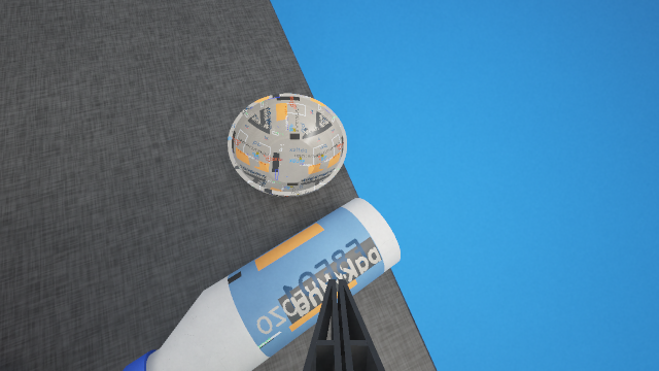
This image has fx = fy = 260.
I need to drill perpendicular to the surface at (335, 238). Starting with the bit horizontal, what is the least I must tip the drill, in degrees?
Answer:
73°
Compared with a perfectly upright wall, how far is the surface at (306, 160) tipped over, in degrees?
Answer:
90°
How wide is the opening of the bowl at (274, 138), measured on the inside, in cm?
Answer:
9.3 cm
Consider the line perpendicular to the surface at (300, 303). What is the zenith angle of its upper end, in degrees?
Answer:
25°
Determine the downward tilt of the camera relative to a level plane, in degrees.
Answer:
67°
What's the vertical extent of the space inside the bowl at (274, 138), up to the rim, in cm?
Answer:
3.6 cm
